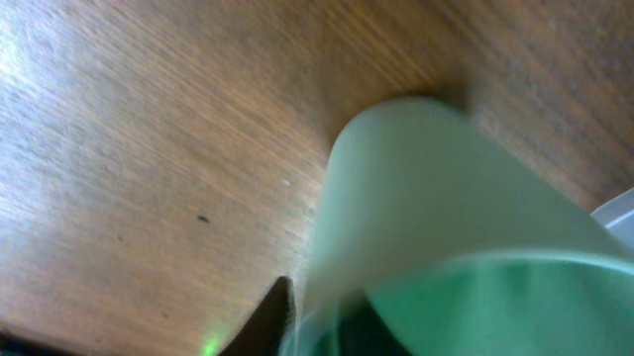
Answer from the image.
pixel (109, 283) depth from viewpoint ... 7.4 inches
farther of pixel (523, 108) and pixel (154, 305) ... pixel (154, 305)
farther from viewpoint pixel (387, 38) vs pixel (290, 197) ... pixel (290, 197)
